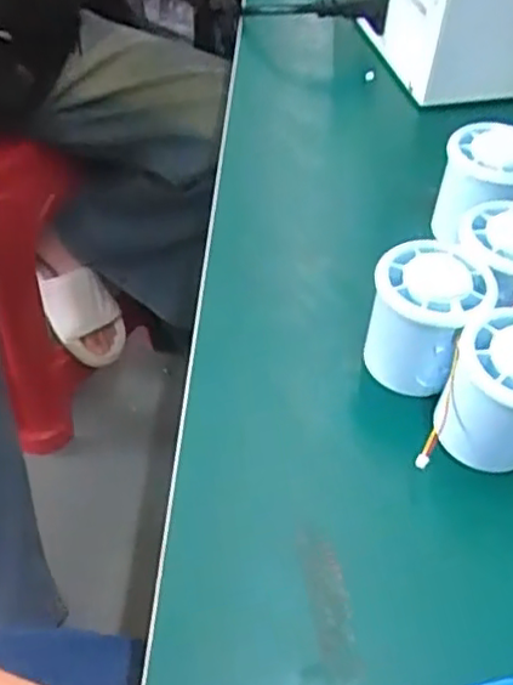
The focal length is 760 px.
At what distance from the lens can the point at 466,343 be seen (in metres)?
0.34

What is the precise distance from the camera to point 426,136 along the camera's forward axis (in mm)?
569

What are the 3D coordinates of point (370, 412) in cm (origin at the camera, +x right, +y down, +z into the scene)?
(6.0, 3.7, 39.5)

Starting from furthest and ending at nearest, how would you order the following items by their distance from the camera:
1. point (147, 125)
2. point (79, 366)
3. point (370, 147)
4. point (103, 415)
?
point (103, 415) > point (79, 366) > point (147, 125) > point (370, 147)

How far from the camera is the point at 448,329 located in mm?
346

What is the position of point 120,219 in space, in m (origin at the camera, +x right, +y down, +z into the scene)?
(-0.178, -0.157, 1.032)

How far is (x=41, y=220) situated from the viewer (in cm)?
103.8

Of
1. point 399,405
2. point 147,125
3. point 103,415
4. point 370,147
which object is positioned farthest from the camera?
point 103,415

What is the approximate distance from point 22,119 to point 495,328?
0.73m

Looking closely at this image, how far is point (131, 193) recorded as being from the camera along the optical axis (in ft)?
3.26

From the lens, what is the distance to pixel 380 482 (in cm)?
37.4

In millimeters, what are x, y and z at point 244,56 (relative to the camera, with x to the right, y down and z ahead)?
(-9, -220, 631)

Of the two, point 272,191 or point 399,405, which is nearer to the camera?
point 399,405

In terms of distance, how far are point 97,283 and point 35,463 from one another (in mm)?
382

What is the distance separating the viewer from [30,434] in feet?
3.90

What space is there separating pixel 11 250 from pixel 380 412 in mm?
779

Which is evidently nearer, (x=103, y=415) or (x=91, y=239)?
(x=91, y=239)

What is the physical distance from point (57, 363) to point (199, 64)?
1.602 feet

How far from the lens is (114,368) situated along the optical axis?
4.336 feet

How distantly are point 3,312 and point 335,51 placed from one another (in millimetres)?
655

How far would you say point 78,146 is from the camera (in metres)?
0.95

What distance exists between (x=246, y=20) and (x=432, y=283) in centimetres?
37.8

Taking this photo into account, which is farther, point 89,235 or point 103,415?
point 103,415
